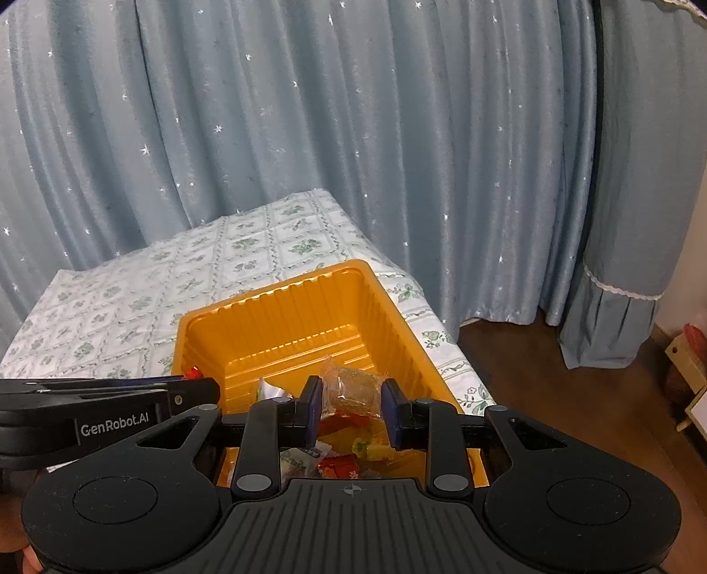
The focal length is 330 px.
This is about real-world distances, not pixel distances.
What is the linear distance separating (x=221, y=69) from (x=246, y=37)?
0.329ft

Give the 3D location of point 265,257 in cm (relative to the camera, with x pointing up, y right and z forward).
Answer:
(4.9, -14.1, 53.2)

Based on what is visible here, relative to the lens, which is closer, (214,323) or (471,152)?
(214,323)

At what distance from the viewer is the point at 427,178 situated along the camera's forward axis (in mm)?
850

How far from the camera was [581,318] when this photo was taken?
103.1cm

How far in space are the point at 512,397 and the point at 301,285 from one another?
1.021 m

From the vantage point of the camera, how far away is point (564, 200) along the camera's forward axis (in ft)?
3.233

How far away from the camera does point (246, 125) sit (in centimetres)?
68.7

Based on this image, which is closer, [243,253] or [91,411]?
[91,411]

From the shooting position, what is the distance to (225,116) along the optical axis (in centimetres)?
67.8

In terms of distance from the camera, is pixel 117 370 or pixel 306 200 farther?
pixel 306 200

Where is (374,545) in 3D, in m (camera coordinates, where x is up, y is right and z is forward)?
(-0.039, 0.003, 0.040)

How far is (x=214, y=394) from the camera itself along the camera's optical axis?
7.34 inches

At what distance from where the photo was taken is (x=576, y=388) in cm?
102.1

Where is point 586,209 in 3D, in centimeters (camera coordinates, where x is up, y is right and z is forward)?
(28.0, 80.4, 94.5)

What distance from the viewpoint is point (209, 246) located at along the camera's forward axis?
612 mm

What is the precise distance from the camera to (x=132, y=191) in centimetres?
64.1

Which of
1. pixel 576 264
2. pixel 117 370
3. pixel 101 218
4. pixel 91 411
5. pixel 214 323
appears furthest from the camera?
pixel 576 264

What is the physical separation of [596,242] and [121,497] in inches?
48.46

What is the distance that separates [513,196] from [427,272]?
1.337 ft

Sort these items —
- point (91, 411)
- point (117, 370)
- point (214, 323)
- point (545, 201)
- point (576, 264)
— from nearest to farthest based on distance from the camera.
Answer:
point (91, 411) → point (214, 323) → point (117, 370) → point (545, 201) → point (576, 264)

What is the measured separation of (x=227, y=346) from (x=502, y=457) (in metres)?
0.336

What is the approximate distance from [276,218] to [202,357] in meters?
0.400
